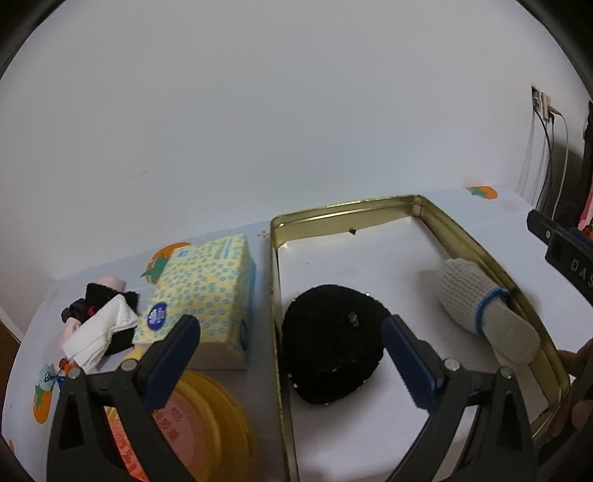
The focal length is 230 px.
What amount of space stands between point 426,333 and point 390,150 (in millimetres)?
274

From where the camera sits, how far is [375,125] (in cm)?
27.9

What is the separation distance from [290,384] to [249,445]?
0.063m

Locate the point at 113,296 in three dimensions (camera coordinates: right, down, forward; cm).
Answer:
(-23.1, 5.7, 22.5)

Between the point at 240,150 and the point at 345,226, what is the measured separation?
17.4 cm

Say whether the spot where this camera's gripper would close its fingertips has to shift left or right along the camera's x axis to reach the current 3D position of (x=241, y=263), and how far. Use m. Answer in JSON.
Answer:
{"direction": "left", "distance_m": 0.045}

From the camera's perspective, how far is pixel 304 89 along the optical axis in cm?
23.8

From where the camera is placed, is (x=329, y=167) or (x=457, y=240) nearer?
(x=457, y=240)

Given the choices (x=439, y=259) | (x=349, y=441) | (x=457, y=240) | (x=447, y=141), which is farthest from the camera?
(x=447, y=141)

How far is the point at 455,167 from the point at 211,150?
1.420ft

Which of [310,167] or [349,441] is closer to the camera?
[349,441]

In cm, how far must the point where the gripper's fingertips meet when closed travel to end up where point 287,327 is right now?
3.6

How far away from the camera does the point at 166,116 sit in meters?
0.229

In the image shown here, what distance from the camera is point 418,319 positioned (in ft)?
0.578

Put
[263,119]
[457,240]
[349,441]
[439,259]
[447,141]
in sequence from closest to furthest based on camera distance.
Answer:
[349,441] → [457,240] → [439,259] → [263,119] → [447,141]

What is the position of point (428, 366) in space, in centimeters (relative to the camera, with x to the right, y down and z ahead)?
(5.0, 4.2, 6.4)

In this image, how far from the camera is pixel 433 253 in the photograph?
0.740 feet

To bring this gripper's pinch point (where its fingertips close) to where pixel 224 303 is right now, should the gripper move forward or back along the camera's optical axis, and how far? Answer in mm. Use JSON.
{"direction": "forward", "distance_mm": 34}

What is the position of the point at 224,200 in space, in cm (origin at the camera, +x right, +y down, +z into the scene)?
(-10.3, -7.9, 33.1)

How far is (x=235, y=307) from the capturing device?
0.169m

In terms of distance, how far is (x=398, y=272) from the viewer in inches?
8.65

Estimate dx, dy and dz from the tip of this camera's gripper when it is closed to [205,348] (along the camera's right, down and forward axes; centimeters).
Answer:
(-6.3, 3.6, 1.7)

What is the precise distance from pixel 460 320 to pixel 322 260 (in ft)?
0.511

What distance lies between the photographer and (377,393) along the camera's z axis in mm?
133

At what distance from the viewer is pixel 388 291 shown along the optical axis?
205 mm

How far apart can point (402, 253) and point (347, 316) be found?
12.6cm

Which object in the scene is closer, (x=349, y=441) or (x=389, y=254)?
(x=349, y=441)
